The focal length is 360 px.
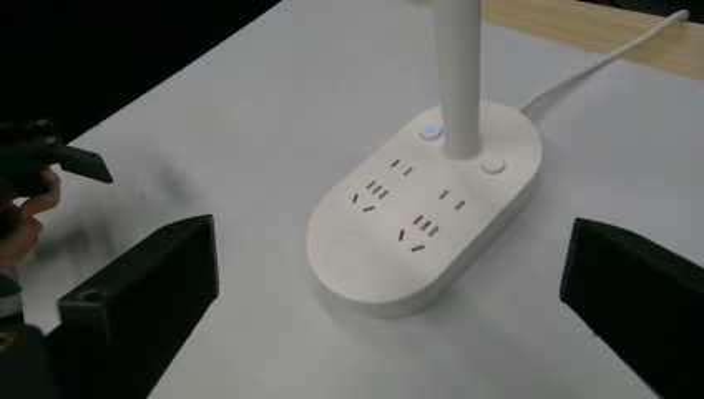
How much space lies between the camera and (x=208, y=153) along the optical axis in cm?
36.8

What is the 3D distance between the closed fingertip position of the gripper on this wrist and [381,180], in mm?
139

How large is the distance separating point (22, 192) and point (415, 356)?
32.2 cm

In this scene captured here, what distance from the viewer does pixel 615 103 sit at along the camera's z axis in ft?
0.885

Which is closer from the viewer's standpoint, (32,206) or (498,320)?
(498,320)

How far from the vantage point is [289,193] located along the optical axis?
0.307 metres

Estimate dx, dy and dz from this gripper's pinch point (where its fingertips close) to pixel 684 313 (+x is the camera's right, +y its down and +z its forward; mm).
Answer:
(50, 13, -49)

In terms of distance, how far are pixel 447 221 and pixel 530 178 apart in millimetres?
58

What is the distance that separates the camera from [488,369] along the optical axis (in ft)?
0.639

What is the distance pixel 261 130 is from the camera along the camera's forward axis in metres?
0.367

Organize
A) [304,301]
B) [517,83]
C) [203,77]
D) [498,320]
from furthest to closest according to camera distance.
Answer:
1. [203,77]
2. [517,83]
3. [304,301]
4. [498,320]

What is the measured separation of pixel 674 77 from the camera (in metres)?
0.269

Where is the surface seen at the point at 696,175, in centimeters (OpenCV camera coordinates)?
(21.4, -1.5, 22.3)

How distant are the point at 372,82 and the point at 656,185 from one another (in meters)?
0.244

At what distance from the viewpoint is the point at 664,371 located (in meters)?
0.068

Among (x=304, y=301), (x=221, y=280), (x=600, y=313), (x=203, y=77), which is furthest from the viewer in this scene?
(x=203, y=77)

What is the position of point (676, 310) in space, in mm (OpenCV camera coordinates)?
(58, 20, 64)

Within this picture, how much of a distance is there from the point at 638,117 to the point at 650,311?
254 mm

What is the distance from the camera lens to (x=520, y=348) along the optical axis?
19.6 cm

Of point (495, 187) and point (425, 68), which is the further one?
point (425, 68)

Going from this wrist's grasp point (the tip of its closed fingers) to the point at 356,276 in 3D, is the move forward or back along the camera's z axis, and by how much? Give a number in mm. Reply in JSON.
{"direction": "forward", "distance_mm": 102}

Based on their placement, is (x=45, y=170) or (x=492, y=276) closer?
(x=492, y=276)

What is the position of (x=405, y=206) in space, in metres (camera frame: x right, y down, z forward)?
(0.035, 0.005, 0.232)

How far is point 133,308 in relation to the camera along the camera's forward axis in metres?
0.063

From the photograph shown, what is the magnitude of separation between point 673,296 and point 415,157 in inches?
7.67

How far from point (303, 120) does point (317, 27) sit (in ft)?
0.550

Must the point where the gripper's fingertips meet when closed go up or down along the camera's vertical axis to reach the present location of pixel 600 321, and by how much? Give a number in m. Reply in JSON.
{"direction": "down", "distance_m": 0.021}
